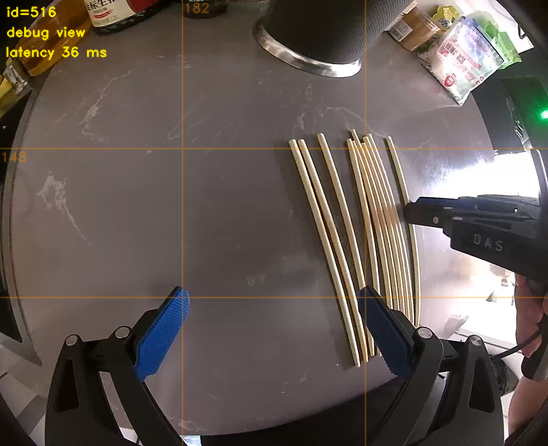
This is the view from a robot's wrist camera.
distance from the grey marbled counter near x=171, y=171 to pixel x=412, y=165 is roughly 0.21 meters
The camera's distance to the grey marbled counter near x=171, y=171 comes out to 0.12 meters.
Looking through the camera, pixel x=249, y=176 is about 0.13 meters away.
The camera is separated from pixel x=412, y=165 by 0.17 meters.
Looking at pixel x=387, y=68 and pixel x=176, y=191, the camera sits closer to pixel x=176, y=191.
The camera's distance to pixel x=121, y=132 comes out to 0.11 meters.
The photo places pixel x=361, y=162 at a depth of 0.15 meters.
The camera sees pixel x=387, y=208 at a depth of 0.16 meters.
